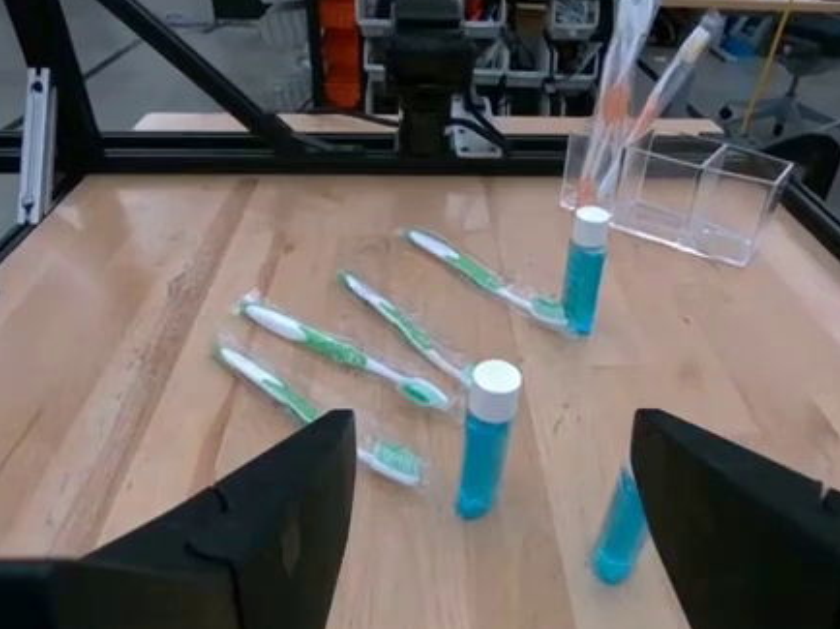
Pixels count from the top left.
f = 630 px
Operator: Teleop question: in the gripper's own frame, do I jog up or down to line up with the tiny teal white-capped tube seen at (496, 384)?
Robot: down
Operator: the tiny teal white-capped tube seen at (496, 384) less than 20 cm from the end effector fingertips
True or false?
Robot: true
